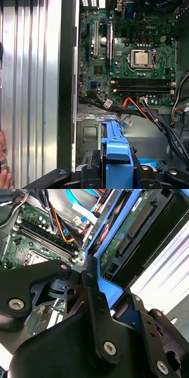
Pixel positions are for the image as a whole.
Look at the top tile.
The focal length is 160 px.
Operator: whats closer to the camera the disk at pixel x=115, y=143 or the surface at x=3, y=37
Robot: the disk at pixel x=115, y=143
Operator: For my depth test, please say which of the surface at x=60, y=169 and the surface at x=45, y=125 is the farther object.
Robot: the surface at x=45, y=125
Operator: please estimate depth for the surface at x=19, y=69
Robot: 428 mm
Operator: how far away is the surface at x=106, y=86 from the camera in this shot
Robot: 395 mm
